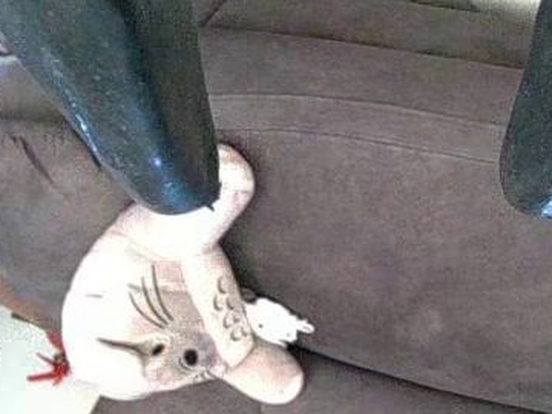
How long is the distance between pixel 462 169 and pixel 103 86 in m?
0.40

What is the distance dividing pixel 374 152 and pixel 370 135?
13 mm

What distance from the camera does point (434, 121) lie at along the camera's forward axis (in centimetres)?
45.5

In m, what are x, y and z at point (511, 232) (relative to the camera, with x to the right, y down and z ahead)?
(0.173, 0.018, 0.436)

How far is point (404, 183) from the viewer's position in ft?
1.48

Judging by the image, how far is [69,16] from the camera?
0.200ft

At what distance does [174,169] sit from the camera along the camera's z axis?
0.09m

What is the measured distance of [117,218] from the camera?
46.9cm

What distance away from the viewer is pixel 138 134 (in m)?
0.07

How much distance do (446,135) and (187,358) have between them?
0.28 metres

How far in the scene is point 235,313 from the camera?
562 millimetres

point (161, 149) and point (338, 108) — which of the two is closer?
point (161, 149)

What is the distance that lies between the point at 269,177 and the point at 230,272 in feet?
0.34

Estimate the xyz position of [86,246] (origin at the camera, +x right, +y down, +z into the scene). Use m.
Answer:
(-0.141, 0.030, 0.482)

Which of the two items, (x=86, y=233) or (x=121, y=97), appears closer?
(x=121, y=97)

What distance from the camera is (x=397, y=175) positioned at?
451 mm

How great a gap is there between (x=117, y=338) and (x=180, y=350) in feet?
0.20

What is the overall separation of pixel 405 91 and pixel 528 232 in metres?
0.14

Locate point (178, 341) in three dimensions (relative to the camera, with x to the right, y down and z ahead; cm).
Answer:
(-7.8, 10.9, 50.5)

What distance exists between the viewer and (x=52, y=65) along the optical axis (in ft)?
0.22

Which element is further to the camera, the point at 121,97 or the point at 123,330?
the point at 123,330
